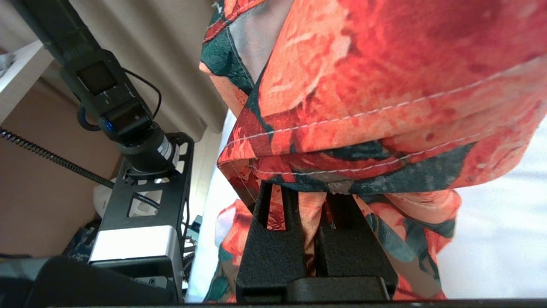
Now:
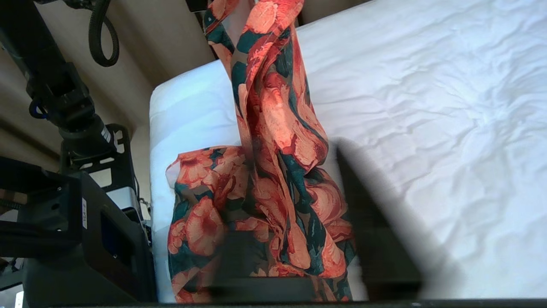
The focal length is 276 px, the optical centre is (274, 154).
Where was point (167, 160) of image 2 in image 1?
[224, 200]
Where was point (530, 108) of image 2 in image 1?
out of view
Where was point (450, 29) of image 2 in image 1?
out of view
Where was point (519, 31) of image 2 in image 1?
out of view
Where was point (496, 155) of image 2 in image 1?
out of view
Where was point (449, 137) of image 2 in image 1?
out of view
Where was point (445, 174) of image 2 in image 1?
out of view
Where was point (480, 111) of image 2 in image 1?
out of view
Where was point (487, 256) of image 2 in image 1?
out of view
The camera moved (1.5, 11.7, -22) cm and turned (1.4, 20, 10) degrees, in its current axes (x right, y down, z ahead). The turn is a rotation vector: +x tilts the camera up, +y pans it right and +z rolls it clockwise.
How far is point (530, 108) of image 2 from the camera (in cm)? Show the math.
Same point in image 1: out of view, so can't triangulate
Depth by eye: about 52.4 cm
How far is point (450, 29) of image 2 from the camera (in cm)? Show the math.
Same point in image 1: out of view, so can't triangulate
Depth by eye: about 68.1 cm
